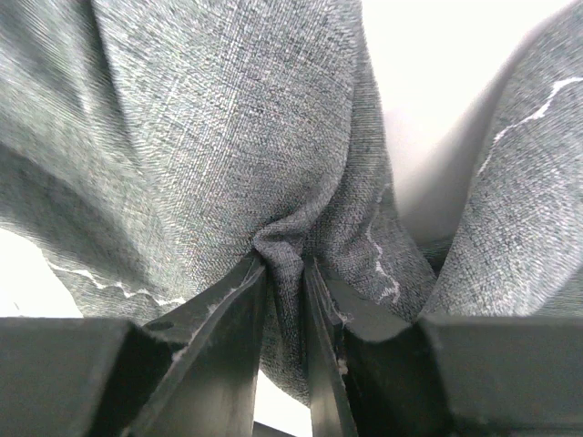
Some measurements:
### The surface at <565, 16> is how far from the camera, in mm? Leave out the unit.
116

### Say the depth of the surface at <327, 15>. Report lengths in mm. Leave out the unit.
106

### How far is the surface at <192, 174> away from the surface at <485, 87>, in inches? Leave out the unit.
4.5

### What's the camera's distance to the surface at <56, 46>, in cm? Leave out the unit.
12.5

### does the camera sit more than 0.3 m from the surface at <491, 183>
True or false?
false

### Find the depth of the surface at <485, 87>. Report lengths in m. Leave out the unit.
0.135

